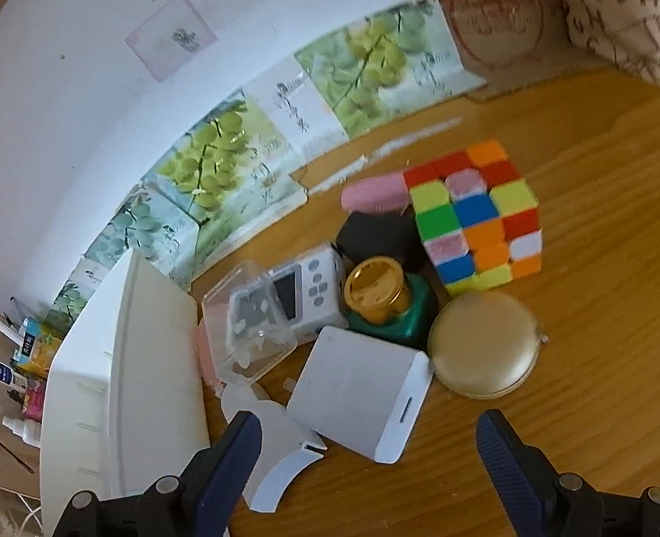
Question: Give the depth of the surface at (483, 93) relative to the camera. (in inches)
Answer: 10.5in

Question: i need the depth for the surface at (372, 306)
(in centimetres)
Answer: 14.9cm

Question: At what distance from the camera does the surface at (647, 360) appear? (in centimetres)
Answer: 9.9cm

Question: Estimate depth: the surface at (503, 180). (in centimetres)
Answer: 13.4cm

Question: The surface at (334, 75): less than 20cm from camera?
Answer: no

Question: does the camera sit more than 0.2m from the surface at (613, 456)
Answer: no

